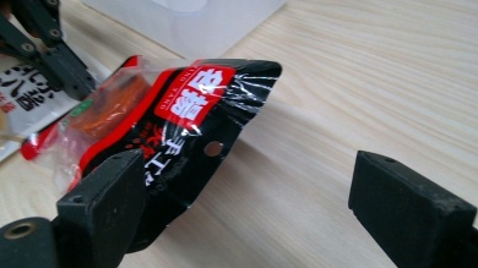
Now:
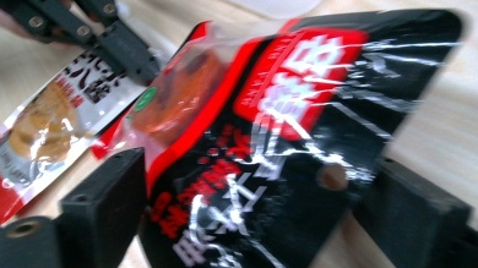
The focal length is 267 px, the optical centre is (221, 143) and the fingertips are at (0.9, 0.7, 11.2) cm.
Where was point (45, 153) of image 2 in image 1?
out of view
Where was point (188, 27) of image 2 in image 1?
[121, 57]
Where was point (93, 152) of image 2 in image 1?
[22, 153]
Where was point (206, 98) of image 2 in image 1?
[133, 106]
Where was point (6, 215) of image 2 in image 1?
out of view
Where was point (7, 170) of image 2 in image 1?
out of view
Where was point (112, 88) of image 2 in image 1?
[46, 99]
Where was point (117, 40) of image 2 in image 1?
[59, 60]
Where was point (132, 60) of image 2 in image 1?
[71, 77]
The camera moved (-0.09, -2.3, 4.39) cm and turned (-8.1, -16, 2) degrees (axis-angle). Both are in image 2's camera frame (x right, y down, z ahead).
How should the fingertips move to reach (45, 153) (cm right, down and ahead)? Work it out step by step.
In image 1: out of view, so can't triangulate
Depth by eye: about 17.2 cm
Right of the camera = (x - centre x) * depth / focal length = (45 - 221) * 17.2 / 267 = -11.3 cm
Down from the camera = (y - centre y) * depth / focal length = (153 - 143) * 17.2 / 267 = 0.6 cm
Offset = (right, down, depth) - fingertips = (-11.3, 0.6, 17.2) - (0.9, 0.7, 11.2) = (-12.2, -0.1, 6.0) cm
Between the fingers? no
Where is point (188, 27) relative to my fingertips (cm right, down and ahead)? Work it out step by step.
In image 1: (121, 57)
Lens distortion: small
Corrected for the turn = (121, 57) rotated by (8.1, 16, -2) degrees = (193, 22)
Shift in x = 193 - 188 = 5 px, too small to triangulate
Depth by eye: about 20.2 cm
Right of the camera = (x - centre x) * depth / focal length = (188 - 221) * 20.2 / 267 = -2.5 cm
Down from the camera = (y - centre y) * depth / focal length = (27 - 143) * 20.2 / 267 = -8.8 cm
Offset = (right, down, depth) - fingertips = (-2.5, -8.8, 20.2) - (0.9, 0.7, 11.2) = (-3.4, -9.5, 9.0) cm
Between the fingers? no
